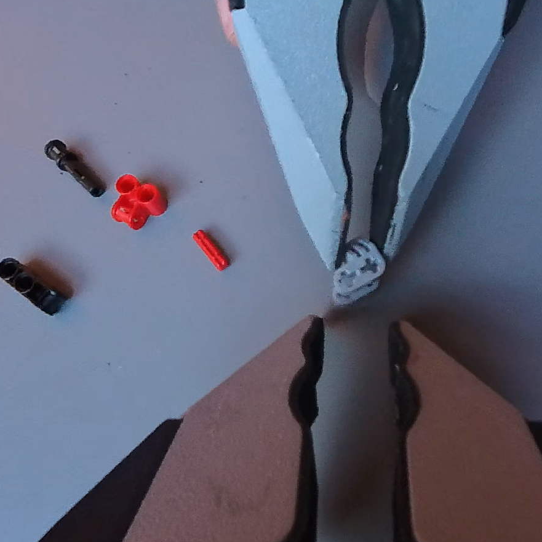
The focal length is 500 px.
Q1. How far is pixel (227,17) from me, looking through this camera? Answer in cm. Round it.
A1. 16cm

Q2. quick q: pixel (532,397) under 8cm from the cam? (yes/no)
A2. no

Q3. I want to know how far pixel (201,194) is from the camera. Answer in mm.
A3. 187mm

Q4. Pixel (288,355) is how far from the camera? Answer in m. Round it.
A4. 0.11m

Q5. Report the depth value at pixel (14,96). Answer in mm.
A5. 222mm

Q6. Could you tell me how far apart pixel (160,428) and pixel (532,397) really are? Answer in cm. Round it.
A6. 11cm

